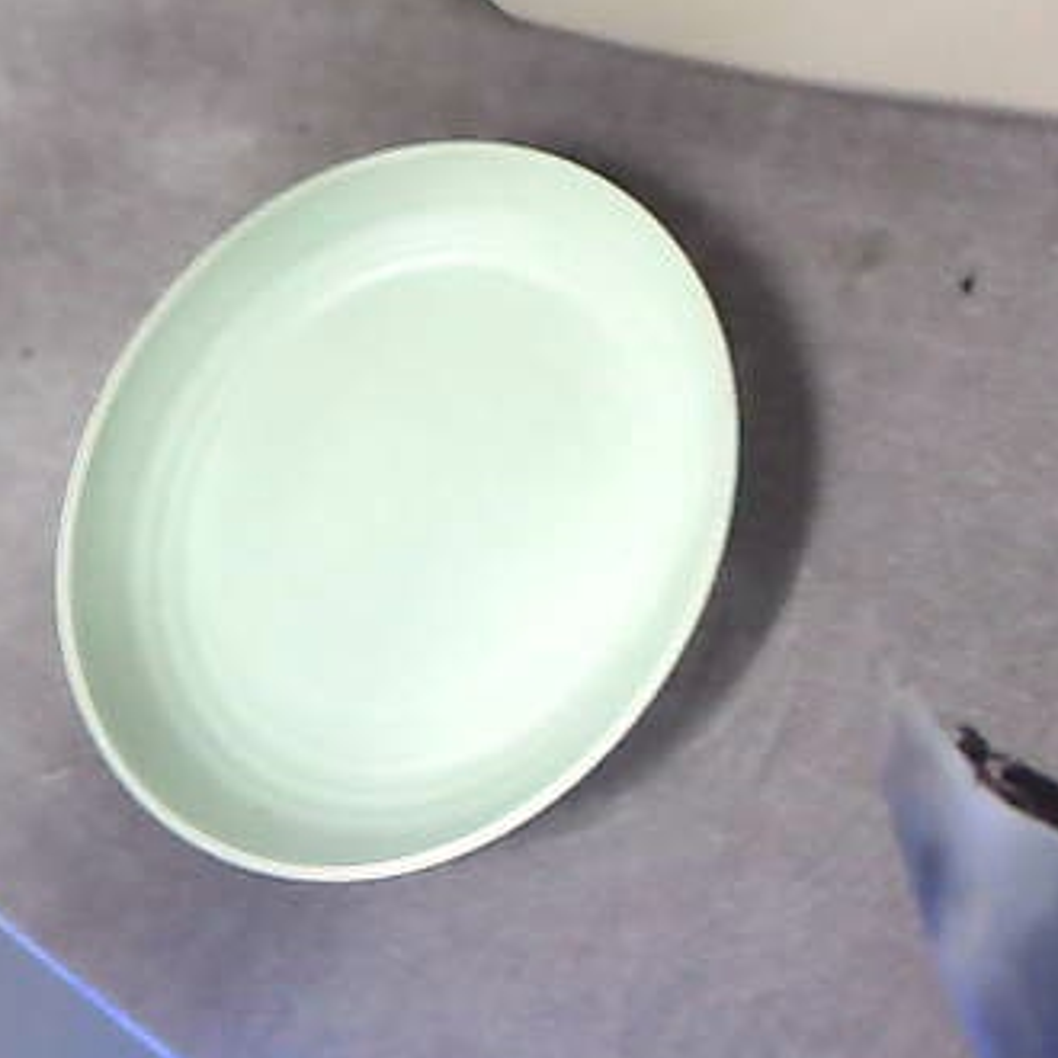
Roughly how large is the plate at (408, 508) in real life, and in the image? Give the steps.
Real size ≈ 19.7 cm
Edges: (185, 842), (608, 184)
Size in pixels = √((608 − 185)² + (842 − 184)²) = 782 px
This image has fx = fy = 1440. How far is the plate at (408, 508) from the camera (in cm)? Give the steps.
Distance = focal length × real size ÷ size in pixels = 1440 × 19.7 ÷ 782 = 36.3 cm
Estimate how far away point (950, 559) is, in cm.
32.0
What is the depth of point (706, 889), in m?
0.322
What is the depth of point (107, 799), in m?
0.411
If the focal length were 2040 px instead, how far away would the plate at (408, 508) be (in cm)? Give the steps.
Distance = focal length × real size ÷ size in pixels = 2040 × 19.7 ÷ 782 = 51.4 cm
